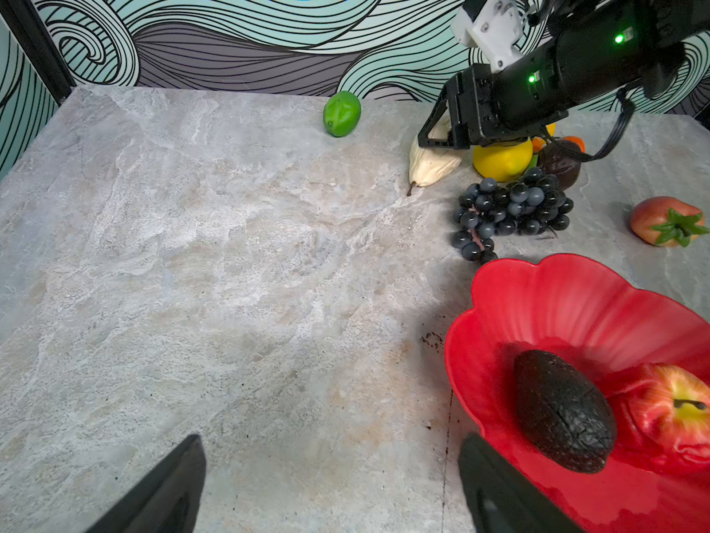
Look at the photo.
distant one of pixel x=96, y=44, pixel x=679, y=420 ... pixel x=96, y=44
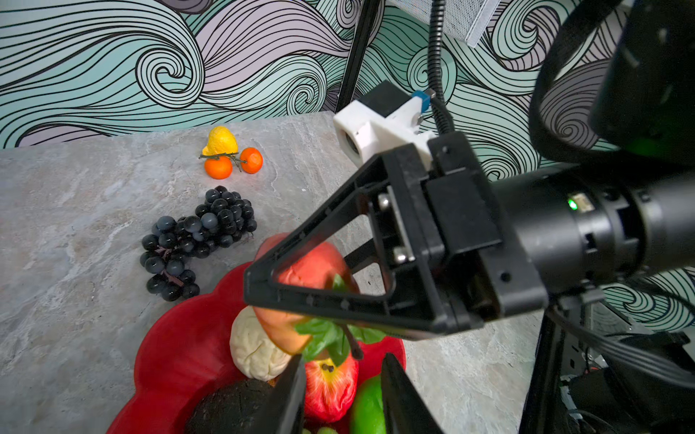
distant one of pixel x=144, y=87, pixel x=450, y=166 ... pixel x=144, y=87
